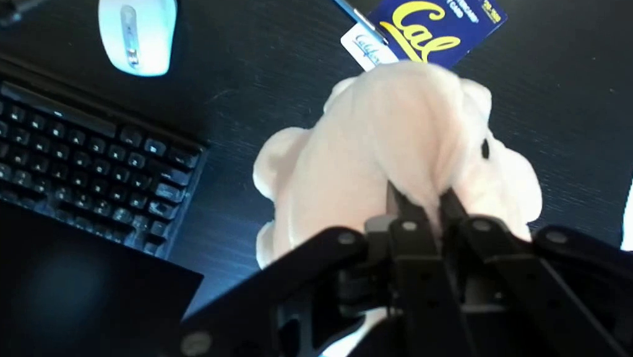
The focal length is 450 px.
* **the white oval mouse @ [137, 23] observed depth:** 408 millimeters
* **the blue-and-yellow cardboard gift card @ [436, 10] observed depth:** 422 millimeters
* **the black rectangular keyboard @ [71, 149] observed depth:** 442 millimeters
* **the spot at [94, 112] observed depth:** 436 millimeters
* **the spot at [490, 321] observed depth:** 94 millimeters
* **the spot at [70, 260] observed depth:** 386 millimeters
